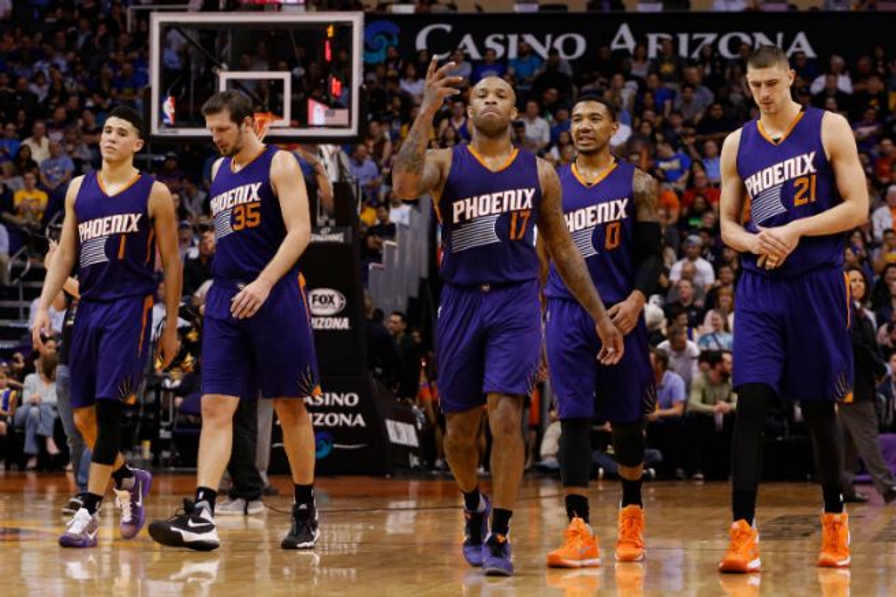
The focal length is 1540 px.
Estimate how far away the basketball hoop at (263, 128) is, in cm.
866.0
